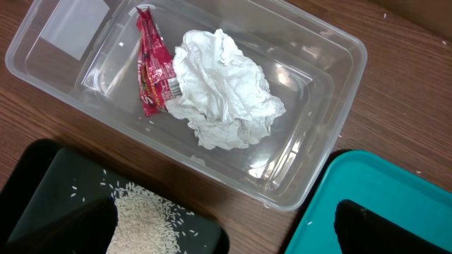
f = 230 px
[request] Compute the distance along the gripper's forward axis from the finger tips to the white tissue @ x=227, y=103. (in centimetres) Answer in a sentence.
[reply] Depth-wise, along the approach, the white tissue @ x=227, y=103 lies in front of the fingers by 20.1 cm.
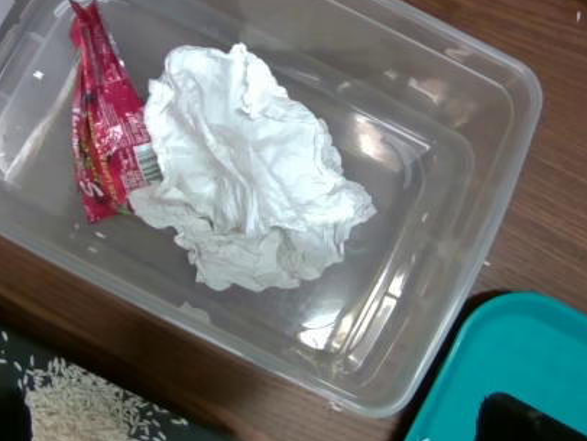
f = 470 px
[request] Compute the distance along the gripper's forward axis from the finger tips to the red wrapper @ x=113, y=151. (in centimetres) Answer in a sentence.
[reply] Depth-wise, along the approach, the red wrapper @ x=113, y=151 lies in front of the fingers by 22.2 cm.
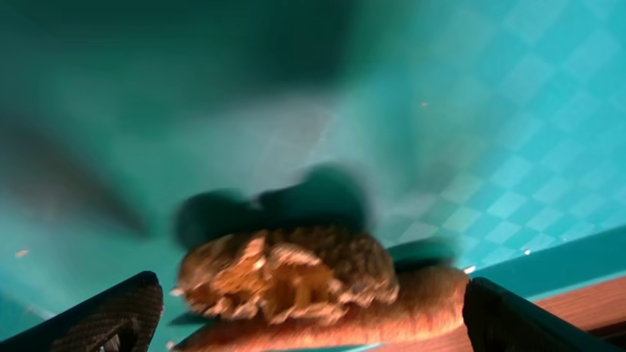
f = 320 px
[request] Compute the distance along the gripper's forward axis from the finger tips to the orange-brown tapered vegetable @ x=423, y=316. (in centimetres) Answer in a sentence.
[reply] Depth-wise, along the approach, the orange-brown tapered vegetable @ x=423, y=316 lies in front of the fingers by 1.2 cm.
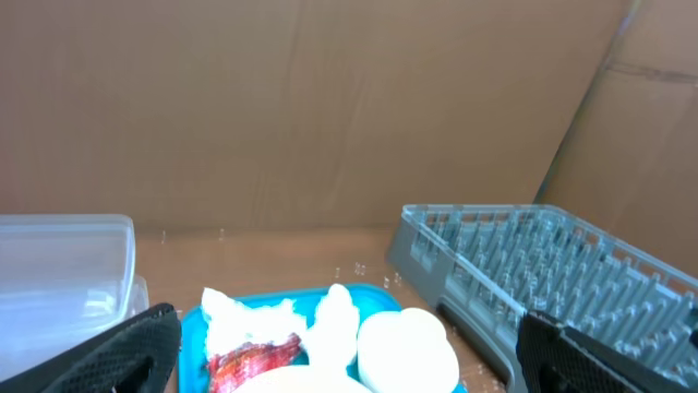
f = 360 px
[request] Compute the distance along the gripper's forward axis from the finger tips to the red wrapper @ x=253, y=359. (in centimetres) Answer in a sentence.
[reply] Depth-wise, along the approach, the red wrapper @ x=253, y=359 lies in front of the fingers by 19.1 cm.
